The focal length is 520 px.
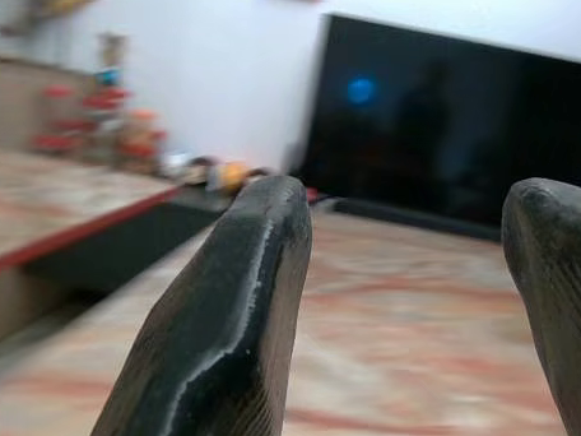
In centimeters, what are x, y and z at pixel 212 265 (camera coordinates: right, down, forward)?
(-1.0, 0.6, 6.7)

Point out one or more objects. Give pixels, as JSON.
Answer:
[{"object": "dark TV screen", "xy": [468, 131]}]

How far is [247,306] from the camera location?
6.1 cm

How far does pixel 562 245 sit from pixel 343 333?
1.301 feet

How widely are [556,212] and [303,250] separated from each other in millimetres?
40

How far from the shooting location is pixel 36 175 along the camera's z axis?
2.957 ft

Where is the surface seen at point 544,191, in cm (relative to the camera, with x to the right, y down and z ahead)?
(4.4, -0.5, 8.6)

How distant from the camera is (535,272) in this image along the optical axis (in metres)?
0.082

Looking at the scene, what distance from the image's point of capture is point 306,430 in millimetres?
310

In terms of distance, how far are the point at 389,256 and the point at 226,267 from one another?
2.311 ft

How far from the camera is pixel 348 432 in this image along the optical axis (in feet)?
1.024

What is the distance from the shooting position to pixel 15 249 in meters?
0.568

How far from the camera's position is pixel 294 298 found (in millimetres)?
80

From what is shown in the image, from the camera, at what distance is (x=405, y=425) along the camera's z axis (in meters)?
0.327

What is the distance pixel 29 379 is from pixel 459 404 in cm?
28.5
